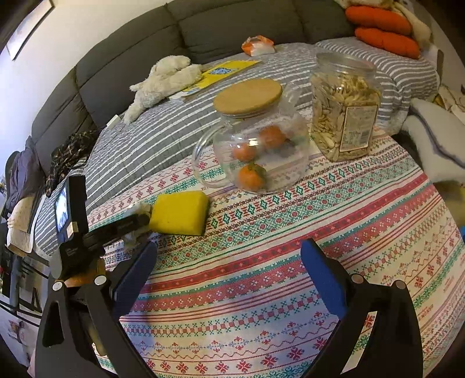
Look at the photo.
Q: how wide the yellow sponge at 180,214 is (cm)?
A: About 6.3 centimetres
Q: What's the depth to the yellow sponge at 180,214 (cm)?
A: About 24.0 centimetres
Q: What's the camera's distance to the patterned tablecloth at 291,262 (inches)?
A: About 7.3 inches
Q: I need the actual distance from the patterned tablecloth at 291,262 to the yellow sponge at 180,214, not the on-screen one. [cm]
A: About 15.6 centimetres
